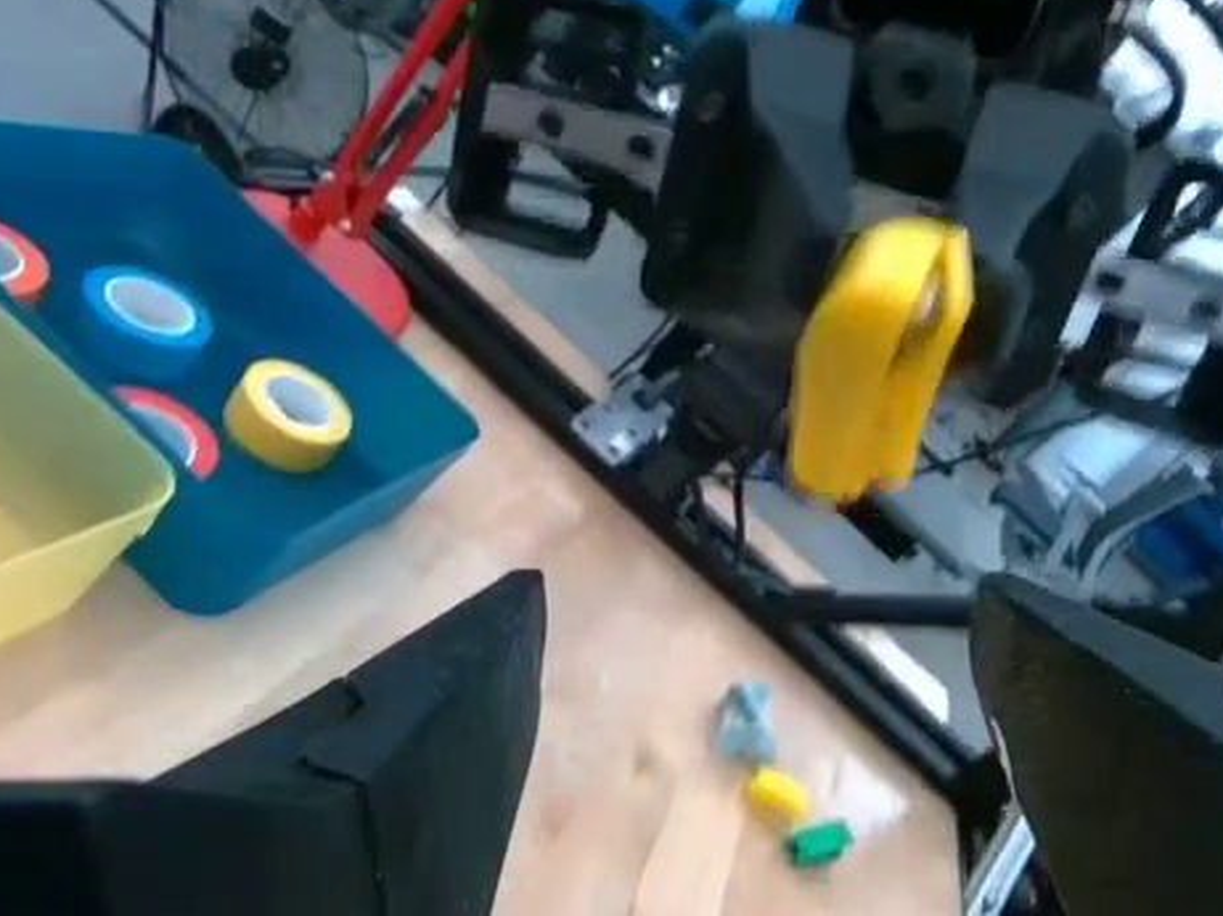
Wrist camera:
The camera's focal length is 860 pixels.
(1) Does a rightward nudge carry the blue roll at <146, 305> toward the centre or away from the centre of the image?
Solution: toward the centre
(2) Would the right arm have the shorter reach to the yellow roll at <289, 416>, if arms stood at the photo's left and right edges?
Solution: no
